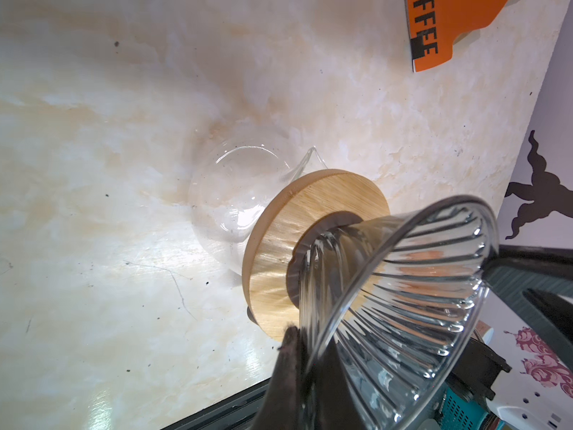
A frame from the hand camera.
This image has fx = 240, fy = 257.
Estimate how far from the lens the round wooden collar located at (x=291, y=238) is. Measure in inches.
4.6 inches
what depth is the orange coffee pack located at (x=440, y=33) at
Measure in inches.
9.2 inches
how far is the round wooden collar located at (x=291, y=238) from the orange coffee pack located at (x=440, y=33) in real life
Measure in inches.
10.8 inches
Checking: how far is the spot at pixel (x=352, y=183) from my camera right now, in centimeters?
12.9 centimeters
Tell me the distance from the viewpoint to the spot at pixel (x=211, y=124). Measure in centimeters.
19.8 centimeters
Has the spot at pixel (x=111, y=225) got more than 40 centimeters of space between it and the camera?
no
